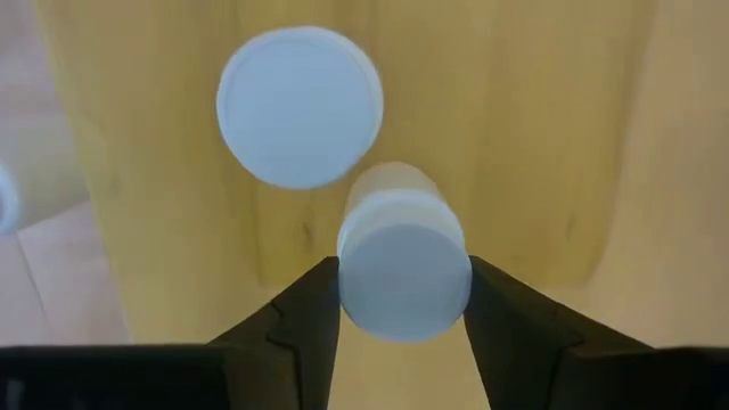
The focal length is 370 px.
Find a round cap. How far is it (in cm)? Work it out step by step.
Position in the image: (300, 91)
Opposite edges: (216, 108), (382, 108)
Size in the image = 382 - 216 = 166 px
True size ≈ 3.6 cm
Depth = focal length * true size / size in the image = 370 * 3.6 / 166 = 8.0 cm
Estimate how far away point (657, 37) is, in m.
0.13
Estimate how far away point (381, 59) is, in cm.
14.1
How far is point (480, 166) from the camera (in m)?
0.15
